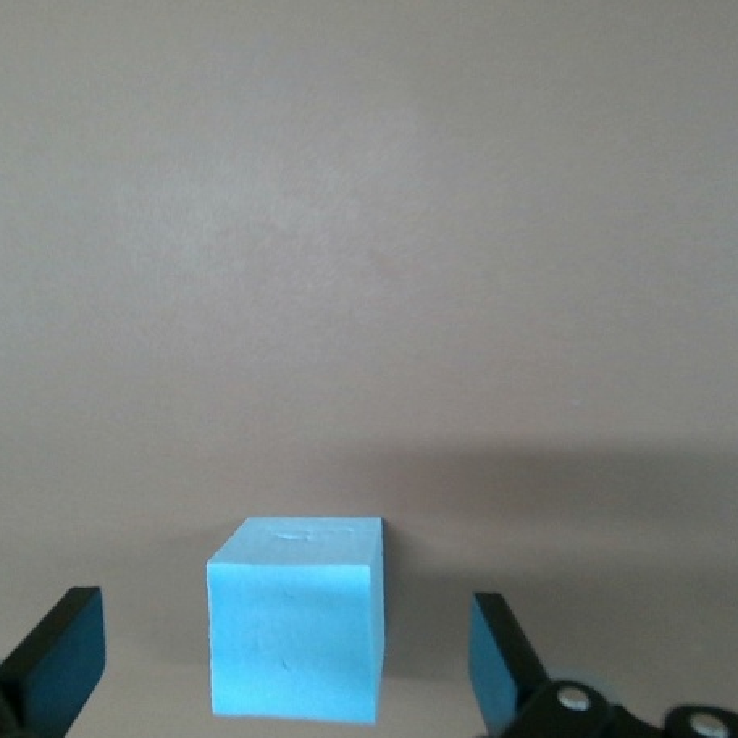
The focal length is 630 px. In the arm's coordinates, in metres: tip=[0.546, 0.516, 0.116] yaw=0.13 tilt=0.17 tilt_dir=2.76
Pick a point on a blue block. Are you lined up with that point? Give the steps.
Blue block: at (296, 617)
Where the gripper would land: (347, 501)
Error right in the picture ≈ -0.009 m
Error up in the picture ≈ -0.024 m
Picture right, in the arm's axes = (cos(yaw), sin(yaw)) = (cos(0.13), sin(0.13)) = (0.992, 0.130)
Picture up, in the arm's axes = (-sin(yaw), cos(yaw)) = (-0.130, 0.992)
Move = error right * picture right + error up * picture up = -0.009 * (0.992, 0.130) + (-0.024) * (-0.130, 0.992) = (-0.006, -0.025) m
New position = tip + move = (0.546, 0.516) + (-0.006, -0.025) = (0.540, 0.491) m
Distance to move = sqrt((-0.006)^2 + (-0.025)^2) = 0.026 m
Lined up (within 0.02 m)? 0.026 >= 0.02, so no
